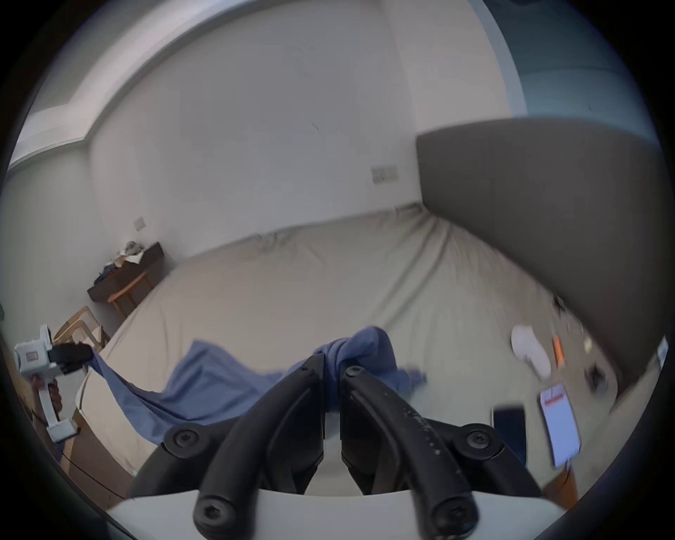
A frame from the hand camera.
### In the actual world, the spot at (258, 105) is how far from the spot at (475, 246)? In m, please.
roughly 1.531 m

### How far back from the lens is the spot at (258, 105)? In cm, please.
roughly 97.3 cm

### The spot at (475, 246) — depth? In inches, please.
roughly 28.0 in

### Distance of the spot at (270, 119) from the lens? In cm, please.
roughly 103.3 cm

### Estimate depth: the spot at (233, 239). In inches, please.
roughly 56.9 in

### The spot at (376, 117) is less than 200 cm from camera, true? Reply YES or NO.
YES

